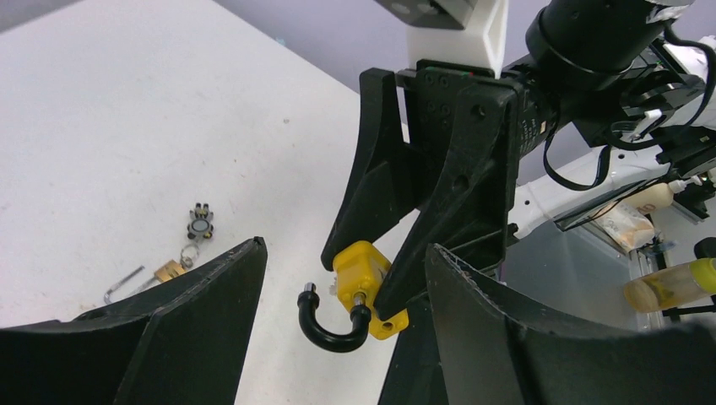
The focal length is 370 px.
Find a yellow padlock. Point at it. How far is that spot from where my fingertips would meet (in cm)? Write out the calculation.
Where the fingertips would meet: pixel (343, 248), depth ≈ 14.9 cm
Yellow padlock: pixel (361, 266), depth ≈ 19.9 cm
Ahead = object depth - fingertip depth = 19.9 - 14.9 = 5.0 cm
Right of the fingertips ≈ 0.8 cm
Down from the fingertips ≈ 1.5 cm
Distance = √(ahead² + right² + down²) = √(5.0² + 0.8² + 1.5²) = 5.3 cm
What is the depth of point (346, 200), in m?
0.22
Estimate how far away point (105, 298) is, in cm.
39.7
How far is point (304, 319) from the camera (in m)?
0.16
